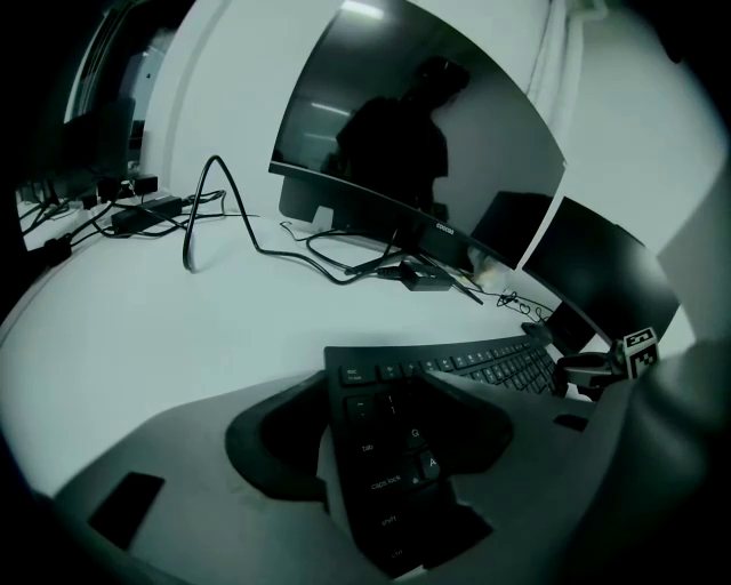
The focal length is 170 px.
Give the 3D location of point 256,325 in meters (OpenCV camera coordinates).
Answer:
(-0.094, 0.029, 0.128)

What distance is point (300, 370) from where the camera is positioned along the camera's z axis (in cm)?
11.4

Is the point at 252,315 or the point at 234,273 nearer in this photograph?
the point at 252,315

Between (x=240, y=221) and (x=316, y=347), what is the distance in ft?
0.99

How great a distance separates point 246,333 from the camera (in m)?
0.12

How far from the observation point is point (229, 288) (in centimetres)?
14.5

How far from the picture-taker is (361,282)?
0.800ft

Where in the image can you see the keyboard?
(480,369)

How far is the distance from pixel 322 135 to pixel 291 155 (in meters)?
0.05

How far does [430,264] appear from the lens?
1.258 feet

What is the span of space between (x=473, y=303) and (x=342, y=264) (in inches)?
11.76

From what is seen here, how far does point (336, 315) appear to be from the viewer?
17.4cm

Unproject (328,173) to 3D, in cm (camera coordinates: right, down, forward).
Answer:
(-5.6, -16.6, 21.1)

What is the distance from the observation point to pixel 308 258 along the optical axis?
215 millimetres

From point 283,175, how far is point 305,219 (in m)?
0.13

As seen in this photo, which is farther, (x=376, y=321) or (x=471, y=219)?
(x=471, y=219)

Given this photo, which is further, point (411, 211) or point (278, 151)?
point (411, 211)

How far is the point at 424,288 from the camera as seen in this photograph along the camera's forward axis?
293 mm
